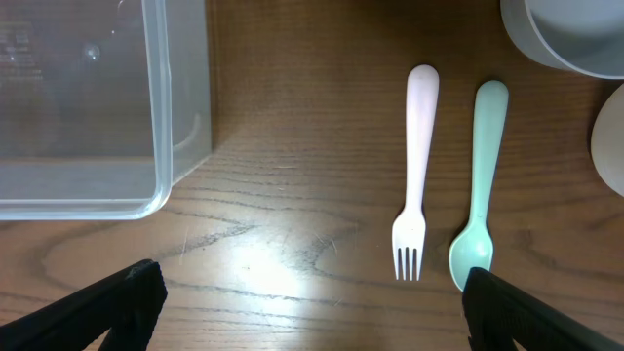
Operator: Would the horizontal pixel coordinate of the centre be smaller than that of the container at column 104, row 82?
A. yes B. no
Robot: B. no
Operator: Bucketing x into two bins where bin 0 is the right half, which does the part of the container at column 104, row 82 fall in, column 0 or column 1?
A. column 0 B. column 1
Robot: B. column 1
